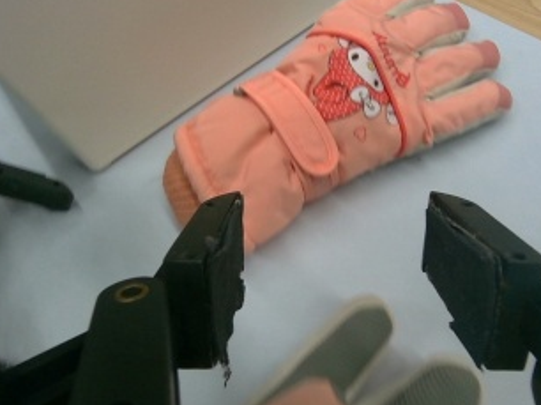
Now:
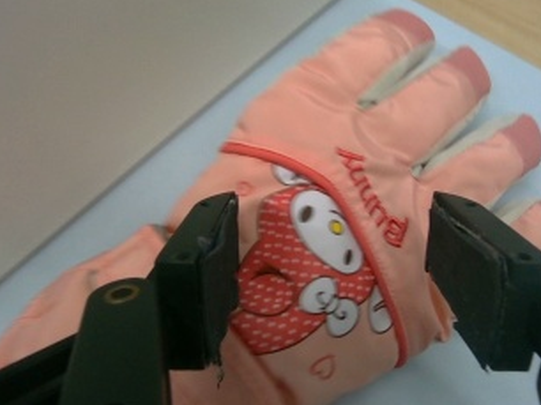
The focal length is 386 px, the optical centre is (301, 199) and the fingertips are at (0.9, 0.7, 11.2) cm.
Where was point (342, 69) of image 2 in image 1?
out of view
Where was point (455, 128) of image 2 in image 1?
[441, 37]
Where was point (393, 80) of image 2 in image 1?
[405, 7]
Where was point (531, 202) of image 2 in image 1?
[485, 81]
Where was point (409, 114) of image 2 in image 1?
[413, 24]
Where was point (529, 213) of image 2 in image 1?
[483, 85]
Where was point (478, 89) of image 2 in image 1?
[459, 22]
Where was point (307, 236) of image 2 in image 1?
[355, 67]
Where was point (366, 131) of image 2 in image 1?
[389, 28]
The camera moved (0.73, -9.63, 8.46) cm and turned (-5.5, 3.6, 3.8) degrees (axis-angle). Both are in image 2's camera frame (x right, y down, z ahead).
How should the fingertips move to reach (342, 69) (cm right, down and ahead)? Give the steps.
In image 1: out of view, so can't triangulate
Depth ≈ 13.1 cm
Right of the camera = (x − centre x) × depth / focal length = (342 − 301) × 13.1 / 386 = 1.4 cm
Down from the camera = (y − centre y) × depth / focal length = (69 − 199) × 13.1 / 386 = -4.4 cm
From the fingertips = (right, down, depth) − fingertips = (1.4, -4.4, 13.1) − (0.9, 0.7, 11.2) = (0.5, -5.1, 1.9) cm
Would closing now pinch that exact spot? no
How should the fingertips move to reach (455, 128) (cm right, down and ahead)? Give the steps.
In image 1: (441, 37)
Lens distortion: small
With the camera's turn undone = (441, 37) rotated by (5.5, -3.6, -3.8) degrees = (408, -13)
Shift in y = -13 − 128 = -141 px
Pixels from centre = -13 − 199 = -212 px
Depth = (focal length × move down − pixels from centre × move ahead) / shift = (386 × (-9.63) − (-212) × 8.46) / (-141) = (-3717.18 − (-1793.52)) / (-141) = -1923.66 / (-141) = 13.6 cm
Right of the camera = (x − centre x) × depth / focal length = (455 − 301) × 13.6 / 386 = 5.4 cm
Down from the camera = (y − centre y) × depth / focal length = (128 − 199) × 13.6 / 386 = -2.5 cm
From the fingertips = (right, down, depth) − fingertips = (5.4, -2.5, 13.6) − (0.9, 0.7, 11.2) = (4.5, -3.2, 2.4) cm
Would closing now pinch that exact spot? no
